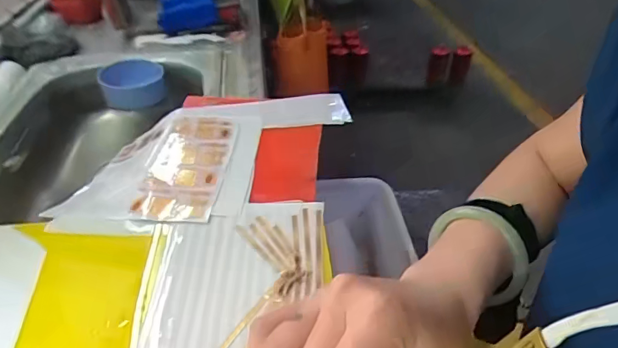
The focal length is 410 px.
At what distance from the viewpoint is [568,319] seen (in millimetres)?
181

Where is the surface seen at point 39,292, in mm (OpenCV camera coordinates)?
(-256, 112, 388)

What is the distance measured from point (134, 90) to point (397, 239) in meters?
0.89

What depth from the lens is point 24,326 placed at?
36.7 centimetres

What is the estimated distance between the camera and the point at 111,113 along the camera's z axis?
2.460 feet

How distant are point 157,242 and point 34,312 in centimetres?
12.1

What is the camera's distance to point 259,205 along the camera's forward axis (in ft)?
1.55

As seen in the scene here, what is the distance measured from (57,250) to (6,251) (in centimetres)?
5.1

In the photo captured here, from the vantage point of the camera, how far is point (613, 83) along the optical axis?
0.813 ft

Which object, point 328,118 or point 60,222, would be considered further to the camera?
point 328,118

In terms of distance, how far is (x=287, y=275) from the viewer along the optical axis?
0.39 m

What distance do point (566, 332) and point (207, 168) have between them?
1.394ft

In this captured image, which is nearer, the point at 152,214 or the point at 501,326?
the point at 501,326

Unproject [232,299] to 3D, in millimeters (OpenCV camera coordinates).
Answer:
(-81, 134, 434)

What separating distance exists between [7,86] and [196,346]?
559mm

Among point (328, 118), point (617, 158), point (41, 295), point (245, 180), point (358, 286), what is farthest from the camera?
point (328, 118)

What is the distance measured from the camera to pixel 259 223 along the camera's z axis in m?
0.45

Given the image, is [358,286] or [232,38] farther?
[232,38]

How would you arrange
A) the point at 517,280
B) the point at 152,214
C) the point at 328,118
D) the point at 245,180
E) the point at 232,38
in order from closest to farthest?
the point at 517,280
the point at 152,214
the point at 245,180
the point at 328,118
the point at 232,38

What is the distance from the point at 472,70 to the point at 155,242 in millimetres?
2503

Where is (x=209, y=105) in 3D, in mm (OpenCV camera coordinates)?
(-157, -109, 644)

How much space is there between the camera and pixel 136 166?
546mm

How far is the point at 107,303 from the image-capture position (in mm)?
376
